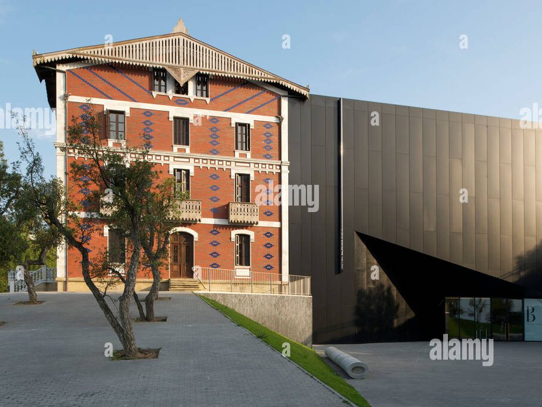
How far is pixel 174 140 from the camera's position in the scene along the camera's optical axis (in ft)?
99.9

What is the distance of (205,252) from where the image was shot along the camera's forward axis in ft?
99.3

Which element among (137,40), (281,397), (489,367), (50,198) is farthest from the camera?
(137,40)

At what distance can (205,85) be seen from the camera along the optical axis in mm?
31335

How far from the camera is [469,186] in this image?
3189cm

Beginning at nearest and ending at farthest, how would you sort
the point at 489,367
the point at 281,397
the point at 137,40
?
the point at 281,397 < the point at 489,367 < the point at 137,40

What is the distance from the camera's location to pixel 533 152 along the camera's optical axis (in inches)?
1303

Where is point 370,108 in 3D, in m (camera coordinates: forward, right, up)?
(31.05, 5.86, 5.58)

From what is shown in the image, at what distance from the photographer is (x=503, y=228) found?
32.0m

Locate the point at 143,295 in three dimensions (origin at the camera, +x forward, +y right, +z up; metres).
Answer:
(26.38, -6.39, -4.61)

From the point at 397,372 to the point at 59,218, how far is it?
15.5 metres

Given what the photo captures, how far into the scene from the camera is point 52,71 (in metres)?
29.5

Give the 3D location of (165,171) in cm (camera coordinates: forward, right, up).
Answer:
(3007, -595, 180)

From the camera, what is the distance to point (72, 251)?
28733 mm

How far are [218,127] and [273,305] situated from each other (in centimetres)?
1118

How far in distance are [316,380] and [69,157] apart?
21652 millimetres

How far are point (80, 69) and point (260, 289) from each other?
51.6ft

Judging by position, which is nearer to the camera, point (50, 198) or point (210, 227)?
point (50, 198)

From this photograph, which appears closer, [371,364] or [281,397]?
[281,397]

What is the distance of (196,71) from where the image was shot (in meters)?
30.6

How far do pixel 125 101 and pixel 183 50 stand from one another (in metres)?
4.51

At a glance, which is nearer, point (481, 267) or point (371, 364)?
point (371, 364)

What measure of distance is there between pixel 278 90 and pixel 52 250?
22582 millimetres
